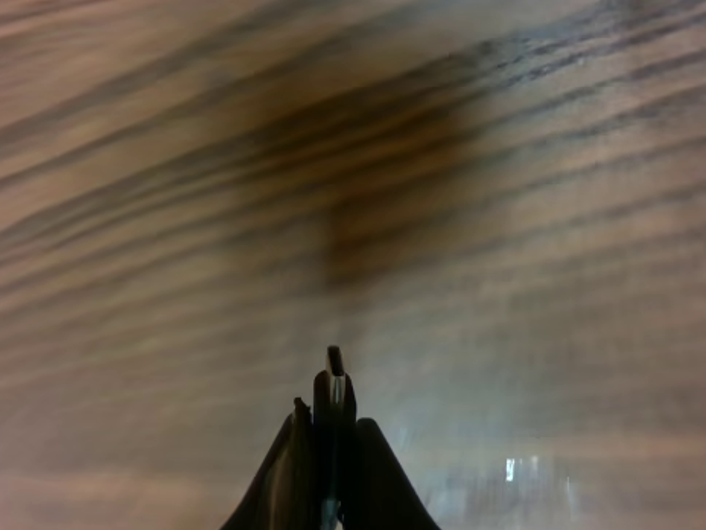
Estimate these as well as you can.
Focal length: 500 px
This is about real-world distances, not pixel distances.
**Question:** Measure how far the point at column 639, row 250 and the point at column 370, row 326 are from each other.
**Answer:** 64 millimetres.

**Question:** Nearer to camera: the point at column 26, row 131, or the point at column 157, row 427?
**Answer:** The point at column 26, row 131.

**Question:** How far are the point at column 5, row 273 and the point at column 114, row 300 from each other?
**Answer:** 31 millimetres.

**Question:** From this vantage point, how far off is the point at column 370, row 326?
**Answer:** 123 millimetres.

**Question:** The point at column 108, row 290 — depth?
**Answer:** 127 millimetres.

